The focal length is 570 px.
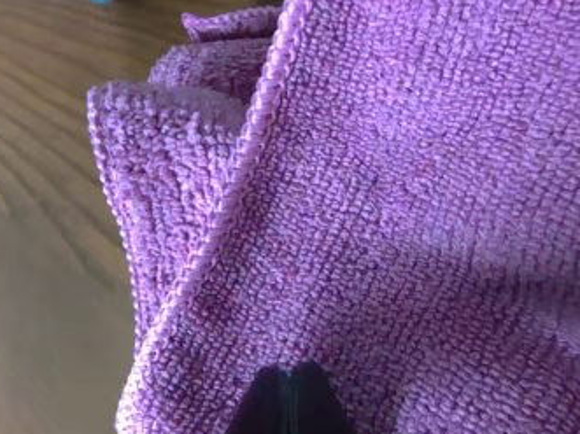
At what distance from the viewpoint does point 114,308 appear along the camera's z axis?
0.228 metres

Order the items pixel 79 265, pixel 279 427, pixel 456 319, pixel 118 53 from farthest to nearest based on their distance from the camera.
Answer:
pixel 79 265 > pixel 118 53 > pixel 456 319 > pixel 279 427

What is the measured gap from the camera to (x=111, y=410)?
232mm

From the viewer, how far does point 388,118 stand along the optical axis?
101mm

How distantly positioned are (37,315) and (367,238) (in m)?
0.219

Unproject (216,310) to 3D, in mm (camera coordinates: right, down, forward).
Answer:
(-13, 17, 104)

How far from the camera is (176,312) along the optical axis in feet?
0.339

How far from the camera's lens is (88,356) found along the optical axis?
0.242m

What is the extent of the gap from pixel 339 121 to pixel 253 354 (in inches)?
1.77

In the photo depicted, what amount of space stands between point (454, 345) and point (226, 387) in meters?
0.040

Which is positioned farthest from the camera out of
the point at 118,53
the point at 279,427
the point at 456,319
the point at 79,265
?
the point at 79,265

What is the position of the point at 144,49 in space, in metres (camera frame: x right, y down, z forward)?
(-0.055, -0.063, 0.211)

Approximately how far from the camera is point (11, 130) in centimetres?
28.3

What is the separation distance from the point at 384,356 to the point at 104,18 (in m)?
0.191

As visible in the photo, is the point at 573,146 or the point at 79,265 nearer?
the point at 573,146

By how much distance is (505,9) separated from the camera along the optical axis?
0.304 feet

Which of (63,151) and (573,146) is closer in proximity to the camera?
(573,146)

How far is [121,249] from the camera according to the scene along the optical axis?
0.224 metres

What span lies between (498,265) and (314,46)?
5.0cm

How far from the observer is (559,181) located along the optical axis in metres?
0.089

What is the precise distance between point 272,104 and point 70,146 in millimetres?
170

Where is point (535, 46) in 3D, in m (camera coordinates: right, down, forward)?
(0.040, -0.028, 0.092)

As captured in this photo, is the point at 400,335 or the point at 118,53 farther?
the point at 118,53
